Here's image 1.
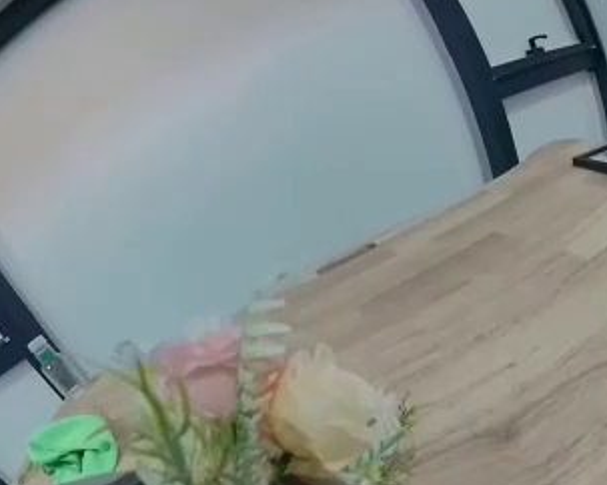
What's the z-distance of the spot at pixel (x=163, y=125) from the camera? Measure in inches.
32

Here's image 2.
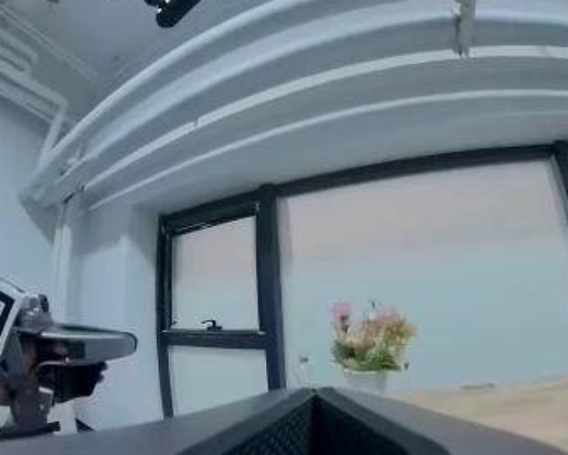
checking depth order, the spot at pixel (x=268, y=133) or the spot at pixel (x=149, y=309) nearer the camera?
spot at pixel (x=268, y=133)

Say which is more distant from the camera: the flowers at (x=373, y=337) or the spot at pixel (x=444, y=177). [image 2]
spot at pixel (x=444, y=177)

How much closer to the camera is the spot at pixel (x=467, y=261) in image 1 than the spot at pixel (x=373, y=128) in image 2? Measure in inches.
26

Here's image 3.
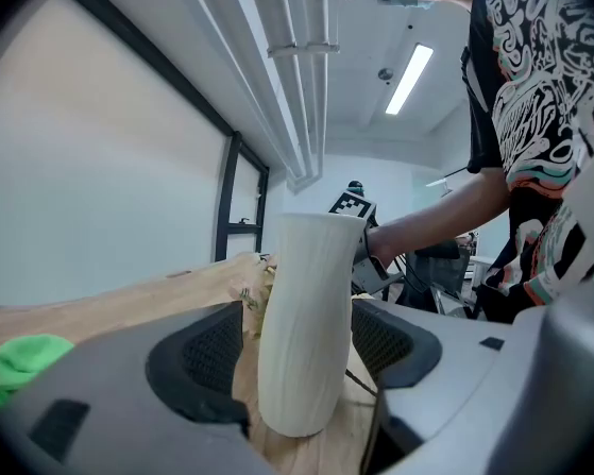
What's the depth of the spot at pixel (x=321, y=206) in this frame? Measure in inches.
127

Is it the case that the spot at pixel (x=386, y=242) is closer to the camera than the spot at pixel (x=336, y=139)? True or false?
true

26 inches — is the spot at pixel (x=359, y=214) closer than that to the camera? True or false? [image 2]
false

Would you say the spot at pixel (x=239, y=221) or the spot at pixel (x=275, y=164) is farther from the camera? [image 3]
spot at pixel (x=275, y=164)

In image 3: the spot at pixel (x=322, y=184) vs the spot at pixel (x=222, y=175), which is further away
spot at pixel (x=322, y=184)

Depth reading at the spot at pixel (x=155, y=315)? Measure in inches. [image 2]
66

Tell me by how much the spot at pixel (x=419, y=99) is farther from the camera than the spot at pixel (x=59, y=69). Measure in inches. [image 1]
13

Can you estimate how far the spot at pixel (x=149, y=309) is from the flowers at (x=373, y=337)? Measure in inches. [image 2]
69

